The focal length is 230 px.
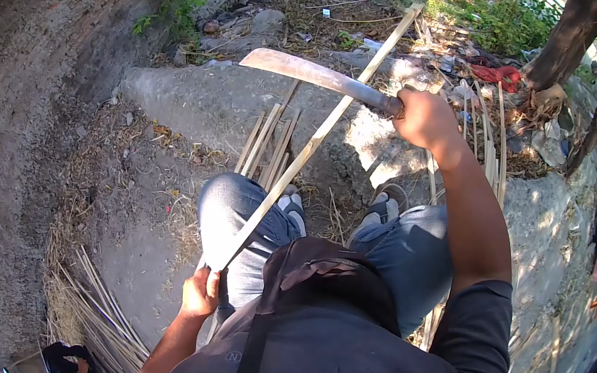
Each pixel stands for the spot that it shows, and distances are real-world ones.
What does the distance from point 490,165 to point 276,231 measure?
708 millimetres

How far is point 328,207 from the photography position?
2.664 feet

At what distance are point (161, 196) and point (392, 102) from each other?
93.2 cm

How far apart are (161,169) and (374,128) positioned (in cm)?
90.7

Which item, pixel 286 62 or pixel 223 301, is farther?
pixel 223 301

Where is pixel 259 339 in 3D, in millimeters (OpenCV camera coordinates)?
(-41, 167, 209)

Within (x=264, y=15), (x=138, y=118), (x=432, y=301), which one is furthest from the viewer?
(x=264, y=15)

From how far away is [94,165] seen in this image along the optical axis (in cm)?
86.8

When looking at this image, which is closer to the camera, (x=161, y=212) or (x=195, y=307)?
(x=195, y=307)

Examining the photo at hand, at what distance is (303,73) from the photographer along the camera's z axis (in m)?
0.36

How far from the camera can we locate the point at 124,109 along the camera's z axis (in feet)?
3.17

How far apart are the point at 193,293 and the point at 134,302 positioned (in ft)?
2.37

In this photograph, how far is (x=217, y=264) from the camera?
0.41 m

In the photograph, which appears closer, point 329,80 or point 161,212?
point 329,80

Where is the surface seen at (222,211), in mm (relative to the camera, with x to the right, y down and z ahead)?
(-140, 47, 411)

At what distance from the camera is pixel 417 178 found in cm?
70.0

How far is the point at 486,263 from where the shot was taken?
23.8 cm

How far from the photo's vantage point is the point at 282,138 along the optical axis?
807mm

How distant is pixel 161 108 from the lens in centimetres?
93.4

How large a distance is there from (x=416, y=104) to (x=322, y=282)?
13.25 inches

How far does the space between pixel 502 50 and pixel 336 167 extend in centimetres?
173.6

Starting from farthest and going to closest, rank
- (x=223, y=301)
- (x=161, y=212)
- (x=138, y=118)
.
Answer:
(x=138, y=118) > (x=161, y=212) > (x=223, y=301)

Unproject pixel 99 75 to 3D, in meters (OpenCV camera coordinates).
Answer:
(-1.246, -0.677, 0.914)
